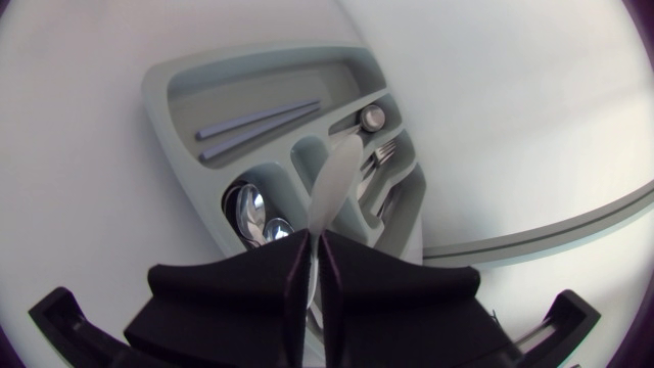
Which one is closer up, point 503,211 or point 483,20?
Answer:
Point 483,20.
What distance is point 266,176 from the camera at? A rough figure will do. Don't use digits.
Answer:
Seventeen centimetres.
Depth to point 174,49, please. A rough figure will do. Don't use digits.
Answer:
Fifteen centimetres.
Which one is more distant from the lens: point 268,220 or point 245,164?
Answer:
Point 268,220.
